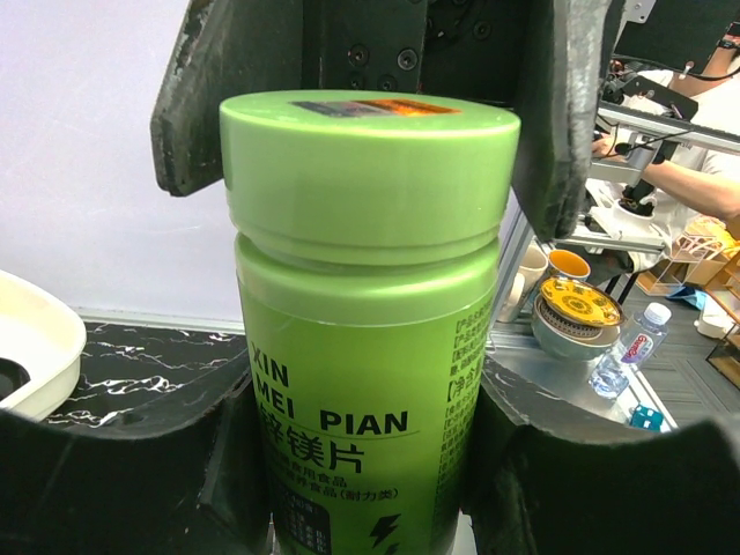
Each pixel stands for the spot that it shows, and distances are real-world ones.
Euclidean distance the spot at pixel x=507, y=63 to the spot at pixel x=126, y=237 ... 715 millimetres
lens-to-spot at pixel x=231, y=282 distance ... 767 millimetres
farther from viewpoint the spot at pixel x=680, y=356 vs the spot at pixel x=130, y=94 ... the spot at pixel x=680, y=356
